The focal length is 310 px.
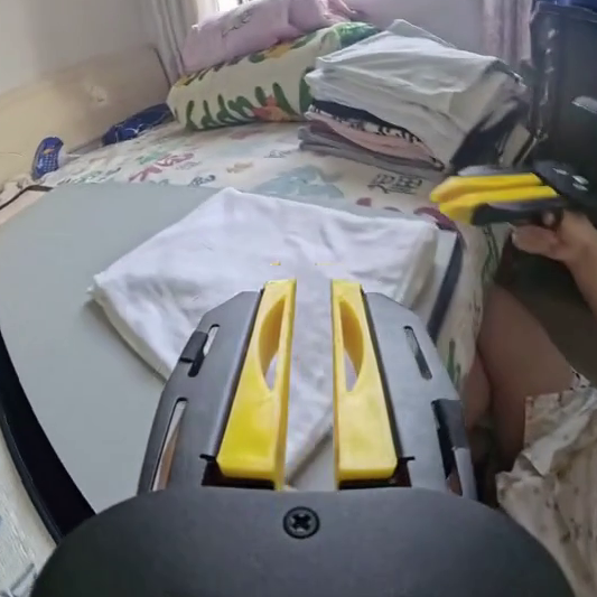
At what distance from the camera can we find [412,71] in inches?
21.75

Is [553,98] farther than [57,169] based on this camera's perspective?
No

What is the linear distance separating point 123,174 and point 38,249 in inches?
21.49

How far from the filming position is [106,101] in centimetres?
203.9

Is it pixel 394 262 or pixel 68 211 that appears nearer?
pixel 394 262

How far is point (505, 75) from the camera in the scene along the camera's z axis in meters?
0.474

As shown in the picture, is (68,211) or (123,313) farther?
(68,211)

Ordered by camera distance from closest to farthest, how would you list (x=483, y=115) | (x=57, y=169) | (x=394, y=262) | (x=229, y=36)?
(x=394, y=262)
(x=483, y=115)
(x=229, y=36)
(x=57, y=169)

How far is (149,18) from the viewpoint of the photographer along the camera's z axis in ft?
6.483

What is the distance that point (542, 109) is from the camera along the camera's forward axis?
2.087ft

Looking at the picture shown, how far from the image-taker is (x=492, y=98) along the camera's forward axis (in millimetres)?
484

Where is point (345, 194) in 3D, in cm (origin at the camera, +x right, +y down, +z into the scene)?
(9.5, -21.1, 61.3)

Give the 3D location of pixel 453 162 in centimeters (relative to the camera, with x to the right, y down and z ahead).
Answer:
(31.4, -27.2, 55.4)

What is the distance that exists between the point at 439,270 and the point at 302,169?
49.1cm

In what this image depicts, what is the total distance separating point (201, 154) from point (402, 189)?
799 mm

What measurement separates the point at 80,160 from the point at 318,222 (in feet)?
7.095

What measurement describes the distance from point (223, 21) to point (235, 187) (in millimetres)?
1260

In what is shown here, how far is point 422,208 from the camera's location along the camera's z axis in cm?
52.4

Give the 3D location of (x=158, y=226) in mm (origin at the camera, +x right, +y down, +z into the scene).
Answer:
(-296, -147, 616)

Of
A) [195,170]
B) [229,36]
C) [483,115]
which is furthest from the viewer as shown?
[229,36]

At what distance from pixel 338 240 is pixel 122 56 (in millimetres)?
3015

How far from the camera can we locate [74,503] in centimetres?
22.3

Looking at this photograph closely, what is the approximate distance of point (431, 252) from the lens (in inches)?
15.05
